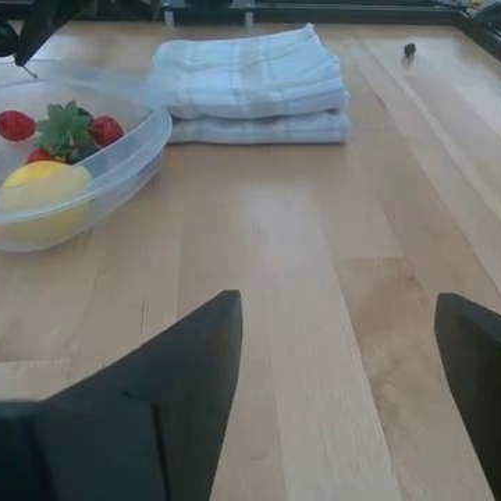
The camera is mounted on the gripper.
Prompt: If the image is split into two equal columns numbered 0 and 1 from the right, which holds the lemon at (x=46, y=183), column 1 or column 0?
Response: column 1

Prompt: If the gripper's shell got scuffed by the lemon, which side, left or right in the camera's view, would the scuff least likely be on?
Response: right

